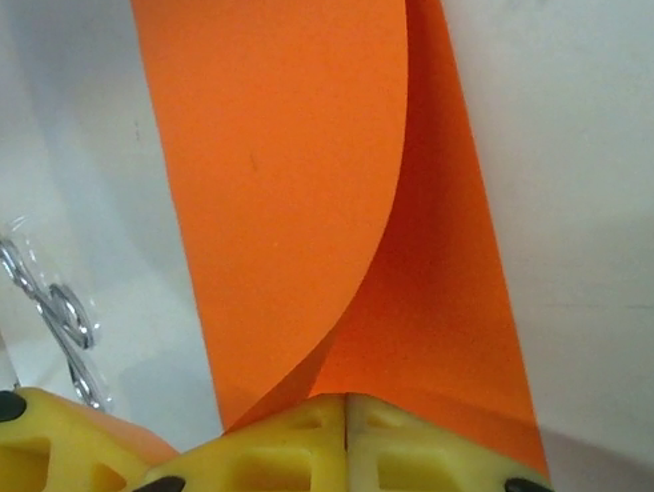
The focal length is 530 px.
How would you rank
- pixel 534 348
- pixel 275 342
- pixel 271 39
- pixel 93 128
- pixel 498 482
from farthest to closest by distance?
pixel 93 128, pixel 275 342, pixel 271 39, pixel 534 348, pixel 498 482

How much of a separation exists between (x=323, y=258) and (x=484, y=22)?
2.65 inches

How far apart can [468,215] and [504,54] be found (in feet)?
0.093

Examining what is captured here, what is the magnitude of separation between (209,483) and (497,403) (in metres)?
0.061

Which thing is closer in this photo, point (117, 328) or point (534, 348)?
point (534, 348)

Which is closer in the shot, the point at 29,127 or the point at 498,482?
the point at 498,482

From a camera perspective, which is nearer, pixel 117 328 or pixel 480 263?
pixel 480 263

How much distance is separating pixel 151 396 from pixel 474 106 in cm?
23.6

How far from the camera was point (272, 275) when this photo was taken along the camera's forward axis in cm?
14.9

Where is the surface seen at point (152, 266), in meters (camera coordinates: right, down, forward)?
(-0.071, 0.008, 0.213)

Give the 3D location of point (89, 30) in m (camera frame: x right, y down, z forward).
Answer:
(-0.087, -0.079, 0.190)

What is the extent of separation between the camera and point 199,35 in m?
0.139

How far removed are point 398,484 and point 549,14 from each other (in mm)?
70

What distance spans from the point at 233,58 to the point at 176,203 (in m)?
0.065

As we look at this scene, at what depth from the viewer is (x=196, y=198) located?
16.8 cm

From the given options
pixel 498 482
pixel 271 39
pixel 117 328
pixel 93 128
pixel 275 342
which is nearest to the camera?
pixel 498 482

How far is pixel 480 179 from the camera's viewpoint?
0.090 meters

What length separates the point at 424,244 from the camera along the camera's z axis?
104mm

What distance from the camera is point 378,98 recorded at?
3.98 inches

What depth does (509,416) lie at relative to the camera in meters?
0.101

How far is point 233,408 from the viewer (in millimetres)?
196

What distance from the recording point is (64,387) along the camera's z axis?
1.449 feet

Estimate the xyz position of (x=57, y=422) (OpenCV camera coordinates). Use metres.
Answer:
(-0.048, 0.031, 0.094)
